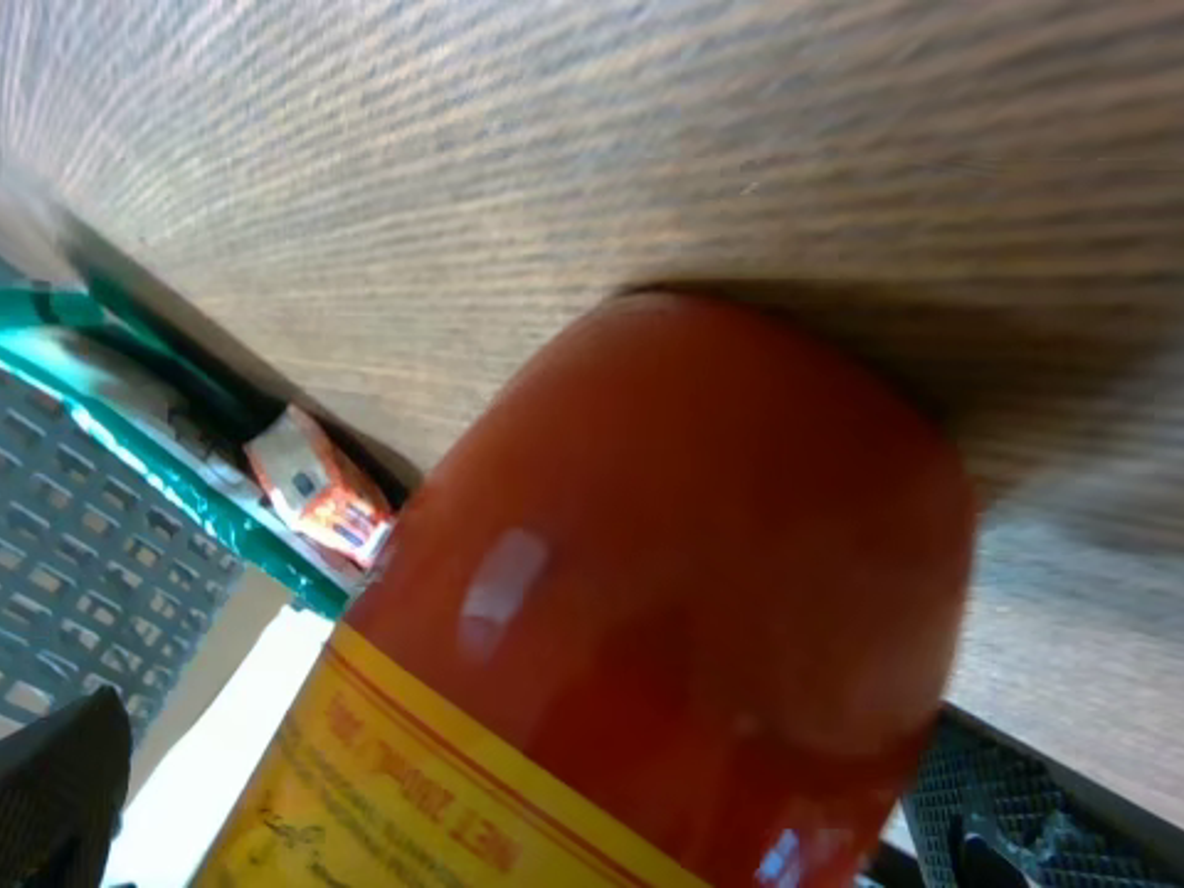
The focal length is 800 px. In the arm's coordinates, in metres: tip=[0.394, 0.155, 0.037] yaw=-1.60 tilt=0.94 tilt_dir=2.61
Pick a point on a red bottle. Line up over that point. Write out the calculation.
Red bottle: at (667, 590)
Where the gripper would land: (713, 414)
Offset right in the image ≈ 0.004 m
Offset up in the image ≈ 0.032 m, after correcting for the viewing angle (in raw pixels, the point is below the landing spot)
Image right, in the arm's axes = (cos(yaw), sin(yaw)) = (cos(-1.60), sin(-1.60)) = (-0.029, -1.000)
Image up, in the arm's axes = (-sin(yaw), cos(yaw)) = (1.000, -0.029)
Move = offset right × image right + offset up × image up = 0.004 × (-0.029, -1.000) + 0.032 × (1.000, -0.029) = (0.032, -0.005) m
Goal = tip + move = (0.394, 0.155) + (0.032, -0.005) = (0.426, 0.150) m
Distance to move = √(0.032² + (-0.005)²) = 0.032 m
Lined up before the move (within 0.02 m)? 0.032 ≥ 0.02, so no
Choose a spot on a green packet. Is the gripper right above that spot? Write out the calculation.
Green packet: at (75, 346)
Where the gripper would land: (713, 414)
Offset right in the image ≈ -0.208 m
Offset up in the image ≈ -0.159 m, after correcting for the viewing angle (in raw pixels, the point is above the landing spot)
Image right, in the arm's axes = (cos(yaw), sin(yaw)) = (cos(-1.60), sin(-1.60)) = (-0.029, -1.000)
Image up, in the arm's axes = (-sin(yaw), cos(yaw)) = (1.000, -0.029)
Move = offset right × image right + offset up × image up = -0.208 × (-0.029, -1.000) + (-0.159) × (1.000, -0.029) = (-0.153, 0.213) m
Goal = tip + move = (0.394, 0.155) + (-0.153, 0.213) = (0.241, 0.368) m
Distance to move = √((-0.153)² + 0.213²) = 0.262 m
Lined up (within 0.02 m)? 0.262 ≥ 0.02, so no
